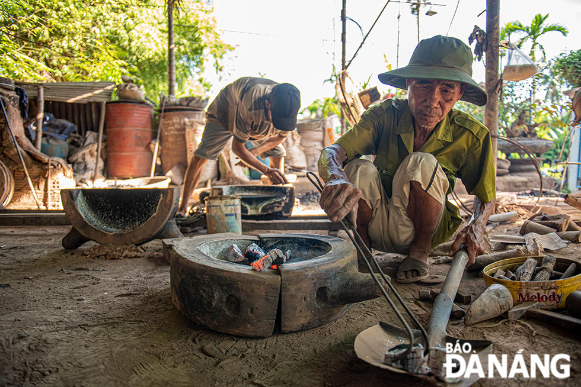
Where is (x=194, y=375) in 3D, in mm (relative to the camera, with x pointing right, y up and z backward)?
(-324, -617, -1208)

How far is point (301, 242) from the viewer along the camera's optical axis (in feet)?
6.66

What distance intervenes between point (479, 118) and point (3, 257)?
12411 mm

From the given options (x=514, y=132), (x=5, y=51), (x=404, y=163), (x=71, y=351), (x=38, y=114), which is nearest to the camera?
(x=71, y=351)

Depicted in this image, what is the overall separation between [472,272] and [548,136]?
11319 mm

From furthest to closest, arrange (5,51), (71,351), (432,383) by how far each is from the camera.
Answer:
(5,51) > (71,351) > (432,383)

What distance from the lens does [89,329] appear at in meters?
1.51

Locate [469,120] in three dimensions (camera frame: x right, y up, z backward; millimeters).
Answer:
(1059, 432, -2107)

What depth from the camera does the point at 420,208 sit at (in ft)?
6.78

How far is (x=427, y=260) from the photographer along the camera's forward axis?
7.07ft

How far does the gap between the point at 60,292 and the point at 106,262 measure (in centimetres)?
65

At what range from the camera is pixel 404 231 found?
2193mm

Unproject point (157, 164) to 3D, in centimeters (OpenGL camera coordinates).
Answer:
(-280, 60, -750)

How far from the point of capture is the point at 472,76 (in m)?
2.11

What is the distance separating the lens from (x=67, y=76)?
8.84 m

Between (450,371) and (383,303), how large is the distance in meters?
0.73

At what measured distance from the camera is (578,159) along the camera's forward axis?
839 cm

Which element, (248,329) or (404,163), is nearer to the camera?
(248,329)

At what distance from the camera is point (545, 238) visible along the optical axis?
2.75 metres

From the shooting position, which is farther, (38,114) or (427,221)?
(38,114)

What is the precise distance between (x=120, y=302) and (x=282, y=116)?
2376 mm

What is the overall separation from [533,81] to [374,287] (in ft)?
27.2

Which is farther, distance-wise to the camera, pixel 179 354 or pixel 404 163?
pixel 404 163
